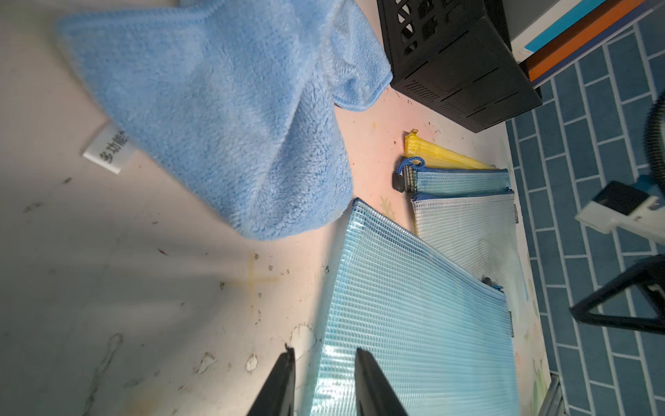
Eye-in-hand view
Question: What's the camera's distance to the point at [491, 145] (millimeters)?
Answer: approximately 471 millimeters

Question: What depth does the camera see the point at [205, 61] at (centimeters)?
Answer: approximately 11 centimeters

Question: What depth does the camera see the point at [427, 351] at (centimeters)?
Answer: approximately 22 centimeters

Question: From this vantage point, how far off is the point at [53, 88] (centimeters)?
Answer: approximately 9 centimeters

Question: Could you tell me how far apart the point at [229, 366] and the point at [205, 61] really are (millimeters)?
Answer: approximately 136 millimeters

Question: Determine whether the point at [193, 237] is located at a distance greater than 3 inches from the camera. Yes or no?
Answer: yes

